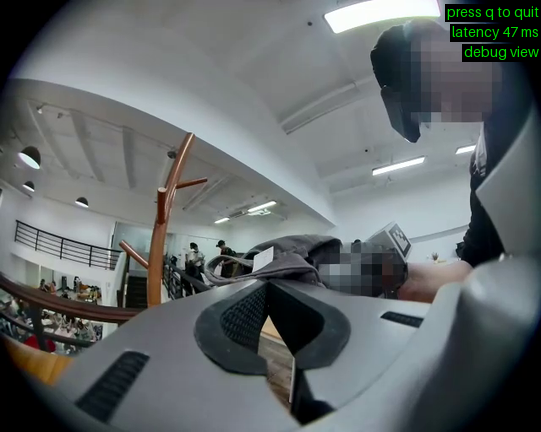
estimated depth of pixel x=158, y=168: 2.52 metres
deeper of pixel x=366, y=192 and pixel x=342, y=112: pixel x=366, y=192
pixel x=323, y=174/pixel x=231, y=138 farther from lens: pixel x=323, y=174
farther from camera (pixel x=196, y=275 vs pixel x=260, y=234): pixel x=260, y=234
